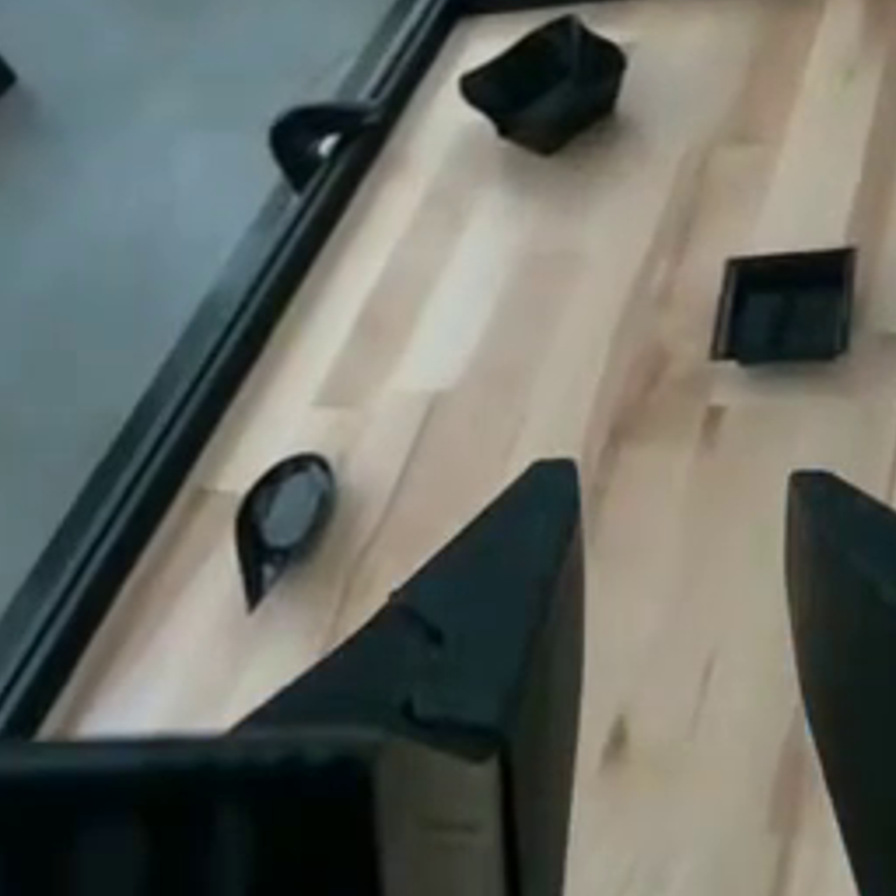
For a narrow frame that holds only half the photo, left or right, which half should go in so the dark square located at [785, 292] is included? right
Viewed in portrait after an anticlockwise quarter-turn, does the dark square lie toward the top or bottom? top
